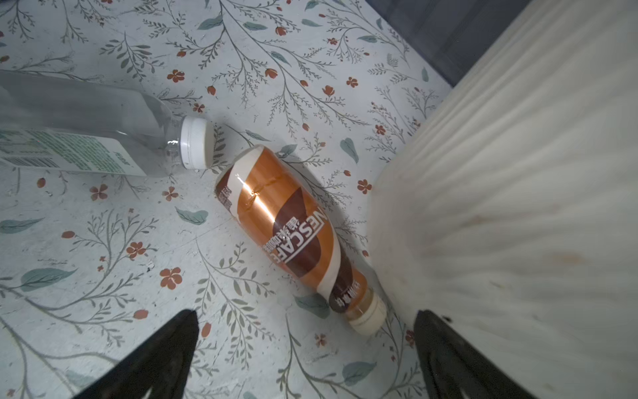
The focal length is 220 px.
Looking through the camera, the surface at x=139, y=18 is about 259 millimetres away.
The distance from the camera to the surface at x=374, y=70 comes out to 318 millimetres.
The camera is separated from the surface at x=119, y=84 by 227 millimetres.
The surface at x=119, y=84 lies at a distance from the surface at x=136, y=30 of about 75 millimetres.
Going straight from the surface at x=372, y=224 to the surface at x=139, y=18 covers 341 millimetres.
